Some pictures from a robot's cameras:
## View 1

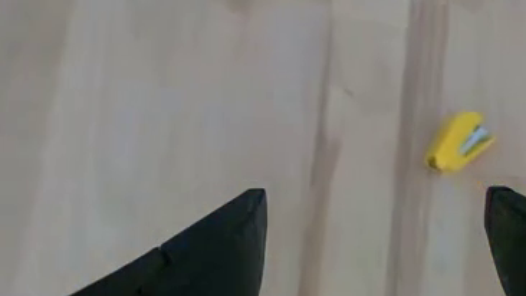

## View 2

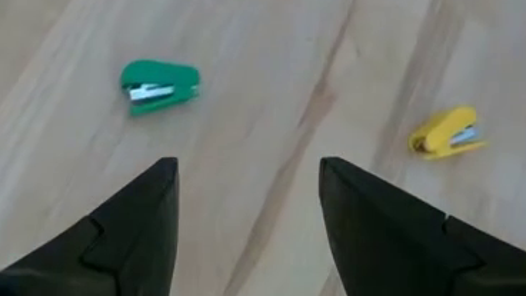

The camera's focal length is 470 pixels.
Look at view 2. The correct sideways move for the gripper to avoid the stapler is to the left.
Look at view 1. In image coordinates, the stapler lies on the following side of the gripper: right.
